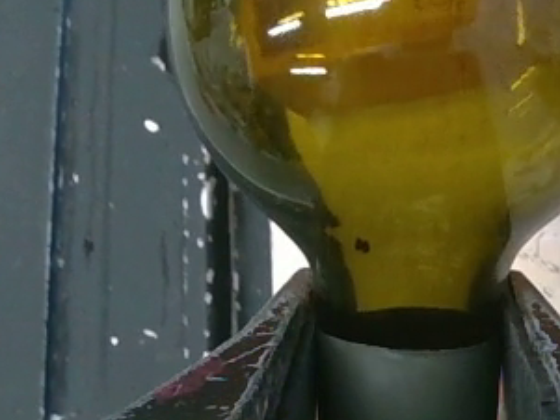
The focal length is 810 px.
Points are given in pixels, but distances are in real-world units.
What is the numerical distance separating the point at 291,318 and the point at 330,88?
0.036 m

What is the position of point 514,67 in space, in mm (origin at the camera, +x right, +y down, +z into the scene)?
(28, -17, 92)

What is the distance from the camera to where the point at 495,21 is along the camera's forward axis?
9.1 centimetres

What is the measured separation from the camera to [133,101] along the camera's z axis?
32.4 centimetres

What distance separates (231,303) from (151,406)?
0.199 meters

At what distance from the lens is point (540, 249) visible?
0.818ft

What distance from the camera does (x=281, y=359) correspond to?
0.104m

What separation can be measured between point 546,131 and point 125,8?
0.875 ft

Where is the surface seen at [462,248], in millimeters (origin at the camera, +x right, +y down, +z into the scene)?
(25, 5, 107)

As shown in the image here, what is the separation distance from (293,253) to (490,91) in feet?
0.636

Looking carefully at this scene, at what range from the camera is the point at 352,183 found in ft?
0.332

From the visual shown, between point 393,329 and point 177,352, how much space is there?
18.6cm

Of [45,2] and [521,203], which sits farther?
[45,2]

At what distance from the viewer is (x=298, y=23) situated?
95mm

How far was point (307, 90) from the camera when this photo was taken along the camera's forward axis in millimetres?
97

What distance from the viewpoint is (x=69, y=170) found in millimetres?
325

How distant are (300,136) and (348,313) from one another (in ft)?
0.094

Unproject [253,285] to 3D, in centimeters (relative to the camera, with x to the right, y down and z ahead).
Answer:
(-0.8, 2.6, 28.8)

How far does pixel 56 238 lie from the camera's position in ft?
1.048
